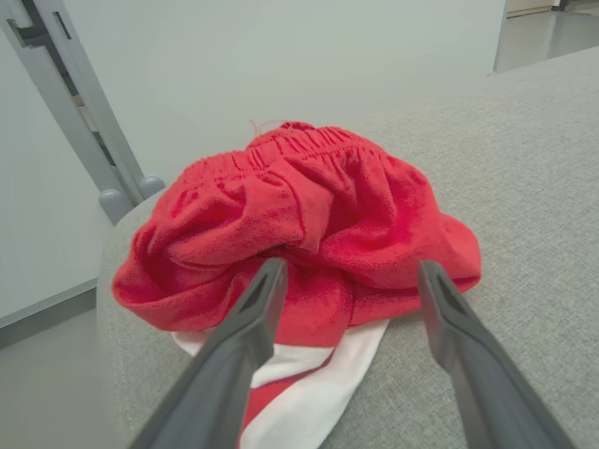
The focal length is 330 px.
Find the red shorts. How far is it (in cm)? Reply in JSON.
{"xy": [312, 202], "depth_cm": 13.8}
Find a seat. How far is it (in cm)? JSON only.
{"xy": [582, 202], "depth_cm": 22.7}
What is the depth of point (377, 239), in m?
0.154
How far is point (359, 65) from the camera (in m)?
0.729
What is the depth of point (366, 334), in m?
0.166
